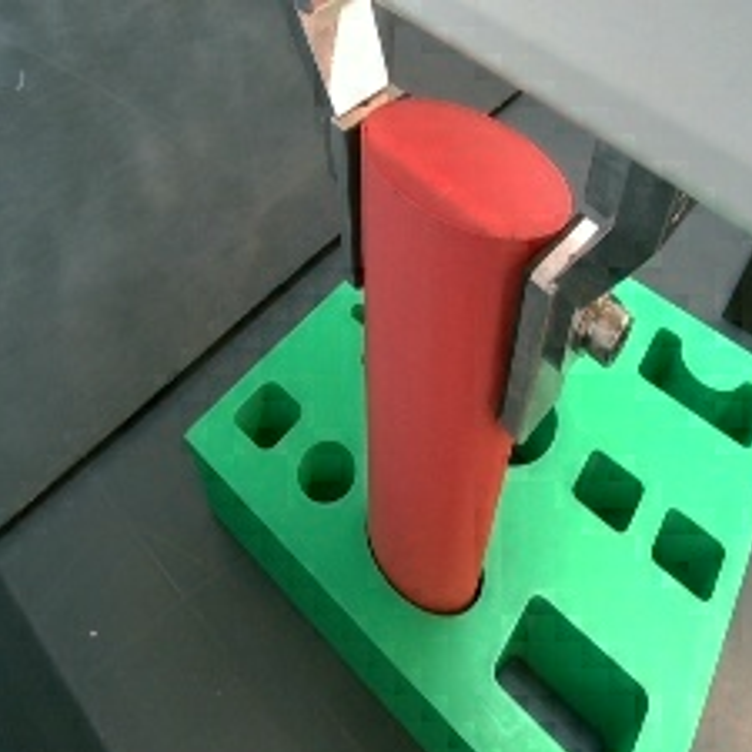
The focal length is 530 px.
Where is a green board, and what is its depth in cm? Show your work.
Position in the image: (569, 703)
Edges: (372, 683), (736, 348)
Size in pixels = sqrt((736 - 372)**2 + (683 - 348)**2) = 495 px
Physical size ~ 24.4 cm
Depth = focal length * physical size / size in pixels = 530 * 24.4 / 495 = 26.1 cm
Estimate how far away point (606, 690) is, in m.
0.22
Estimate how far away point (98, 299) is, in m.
0.30
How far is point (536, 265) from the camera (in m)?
0.12
